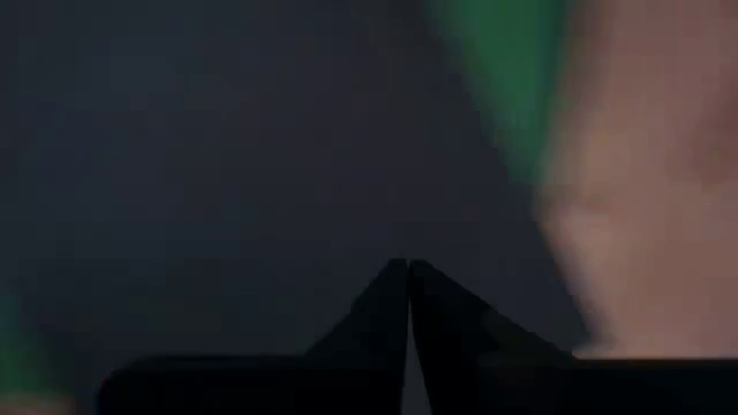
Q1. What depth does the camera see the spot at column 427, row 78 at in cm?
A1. 17.0

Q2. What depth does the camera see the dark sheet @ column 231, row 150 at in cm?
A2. 16.5

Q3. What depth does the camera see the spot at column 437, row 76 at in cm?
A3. 17.1

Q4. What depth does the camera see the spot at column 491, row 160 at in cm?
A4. 17.4

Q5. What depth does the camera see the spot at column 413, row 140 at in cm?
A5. 17.1

